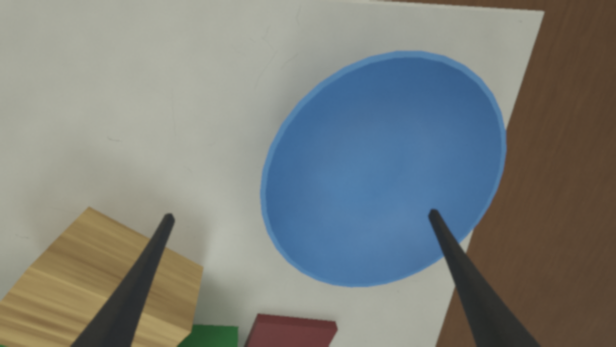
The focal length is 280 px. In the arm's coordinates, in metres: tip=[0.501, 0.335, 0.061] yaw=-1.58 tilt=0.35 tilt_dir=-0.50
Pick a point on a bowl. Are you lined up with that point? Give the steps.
Bowl: pixel (382, 168)
Where the gripper would land: (285, 161)
Gap right in the picture ≈ 0.073 m
Gap up in the picture ≈ -0.018 m
Picture right, in the arm's axes = (cos(yaw), sin(yaw)) = (cos(-1.58), sin(-1.58)) = (-0.009, -1.000)
Picture up, in the arm's axes = (-sin(yaw), cos(yaw)) = (1.000, -0.009)
Move = gap right × picture right + gap up × picture up = 0.073 × (-0.009, -1.000) + (-0.018) × (1.000, -0.009) = (-0.019, -0.073) m
Goal = tip + move = (0.501, 0.335) + (-0.019, -0.073) = (0.482, 0.262) m
Distance to move = √((-0.019)² + (-0.073)²) = 0.075 m
Lined up (within 0.02 m)? 0.075 ≥ 0.02, so no
